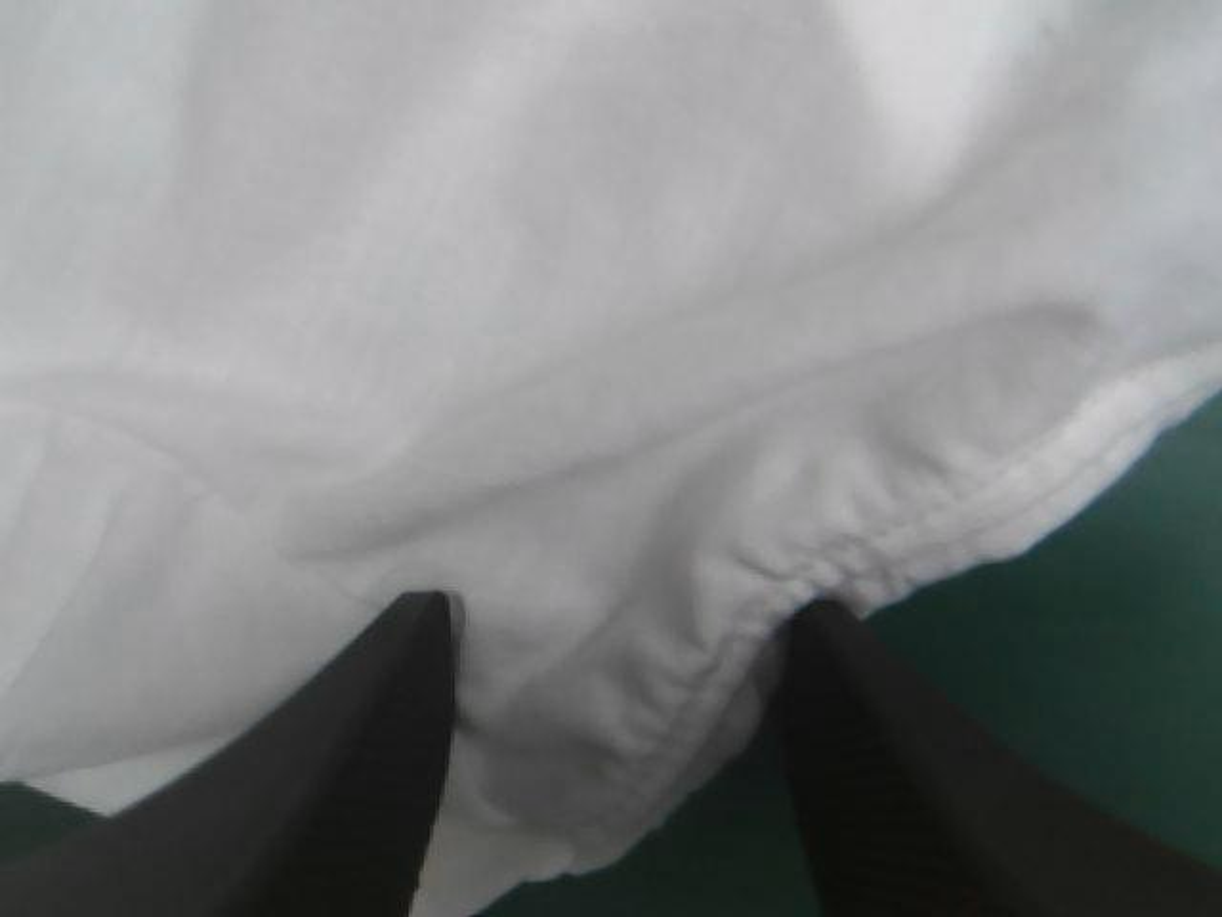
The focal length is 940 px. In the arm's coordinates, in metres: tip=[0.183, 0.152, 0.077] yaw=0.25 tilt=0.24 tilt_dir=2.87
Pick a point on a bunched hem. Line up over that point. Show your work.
Bunched hem: at (839, 554)
Going straight down, the gripper lands at: (619, 662)
Gap right in the image: about 0.027 m
Gap up in the image: about 0.020 m
Image right, in the arm's axes = (cos(yaw), sin(yaw)) = (cos(0.25), sin(0.25)) = (0.969, 0.247)
Image up, in the arm's axes = (-sin(yaw), cos(yaw)) = (-0.247, 0.969)
Move = gap right * image right + gap up * image up = 0.027 * (0.969, 0.247) + 0.020 * (-0.247, 0.969) = (0.021, 0.026) m
Goal = tip + move = (0.183, 0.152) + (0.021, 0.026) = (0.204, 0.178) m
Distance to move = sqrt(0.021^2 + 0.026^2) = 0.033 m
Lined up to begin with (within 0.02 m)? 0.033 >= 0.02, so no
